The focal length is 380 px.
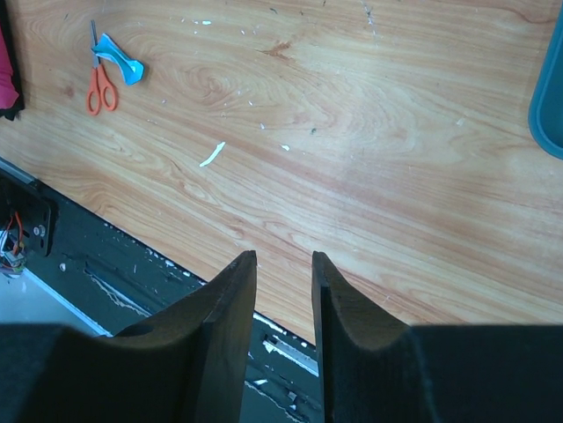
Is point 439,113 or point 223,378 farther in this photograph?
point 439,113

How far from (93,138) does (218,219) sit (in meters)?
0.18

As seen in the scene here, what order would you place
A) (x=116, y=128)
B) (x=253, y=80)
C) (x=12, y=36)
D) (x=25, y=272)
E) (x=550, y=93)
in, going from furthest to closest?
(x=25, y=272) → (x=12, y=36) → (x=116, y=128) → (x=253, y=80) → (x=550, y=93)

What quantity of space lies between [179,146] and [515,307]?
284mm

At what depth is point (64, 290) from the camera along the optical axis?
457 millimetres

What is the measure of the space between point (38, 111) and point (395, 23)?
413 mm

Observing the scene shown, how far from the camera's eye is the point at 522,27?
19.9 centimetres

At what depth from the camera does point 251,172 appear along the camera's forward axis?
0.30m

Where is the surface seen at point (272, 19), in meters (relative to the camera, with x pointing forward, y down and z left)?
(0.277, -0.141, 0.007)

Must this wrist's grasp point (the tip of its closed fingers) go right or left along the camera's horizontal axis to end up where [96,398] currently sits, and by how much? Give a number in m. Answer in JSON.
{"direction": "left", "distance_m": 0.020}

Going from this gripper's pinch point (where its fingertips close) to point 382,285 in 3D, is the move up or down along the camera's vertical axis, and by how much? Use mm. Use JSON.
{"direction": "down", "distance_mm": 32}

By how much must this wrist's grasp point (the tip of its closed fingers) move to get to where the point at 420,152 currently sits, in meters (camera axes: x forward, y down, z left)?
(0.086, -0.056, -0.087)

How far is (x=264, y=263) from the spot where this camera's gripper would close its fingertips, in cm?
16.1

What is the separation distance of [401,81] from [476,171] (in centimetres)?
7.3

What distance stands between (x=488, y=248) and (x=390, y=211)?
2.49 inches

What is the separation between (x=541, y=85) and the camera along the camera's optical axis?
7.17 inches

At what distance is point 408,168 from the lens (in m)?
0.24

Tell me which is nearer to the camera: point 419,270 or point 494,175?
point 494,175

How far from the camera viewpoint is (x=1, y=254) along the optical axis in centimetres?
52.3

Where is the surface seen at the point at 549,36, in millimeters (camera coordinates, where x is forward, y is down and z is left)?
(193, -93, -143)

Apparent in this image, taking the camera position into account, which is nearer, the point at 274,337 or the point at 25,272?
the point at 274,337

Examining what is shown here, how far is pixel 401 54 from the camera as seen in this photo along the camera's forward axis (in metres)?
0.23

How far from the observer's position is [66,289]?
45.5 centimetres

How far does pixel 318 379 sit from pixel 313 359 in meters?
0.02

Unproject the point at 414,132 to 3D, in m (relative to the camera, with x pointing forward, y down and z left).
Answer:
(0.235, -0.050, -0.085)

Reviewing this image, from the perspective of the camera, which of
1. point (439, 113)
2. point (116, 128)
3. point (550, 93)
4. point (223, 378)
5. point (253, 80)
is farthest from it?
point (116, 128)

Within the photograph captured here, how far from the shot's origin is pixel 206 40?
31.1 cm
